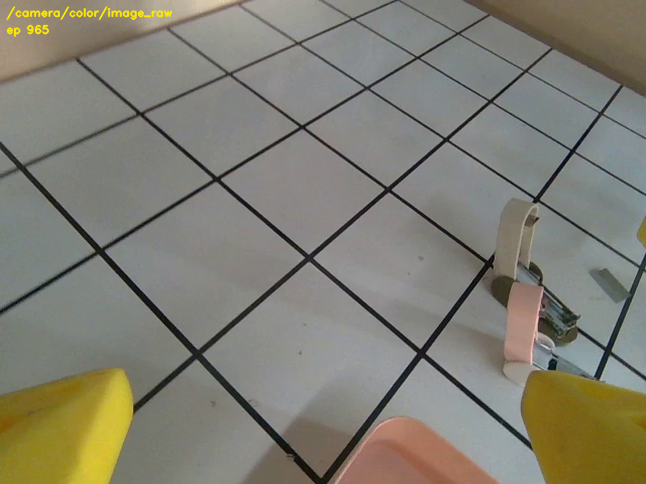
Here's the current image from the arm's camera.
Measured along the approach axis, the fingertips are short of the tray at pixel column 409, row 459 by seven centimetres.
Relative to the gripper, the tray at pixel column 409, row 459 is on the right.
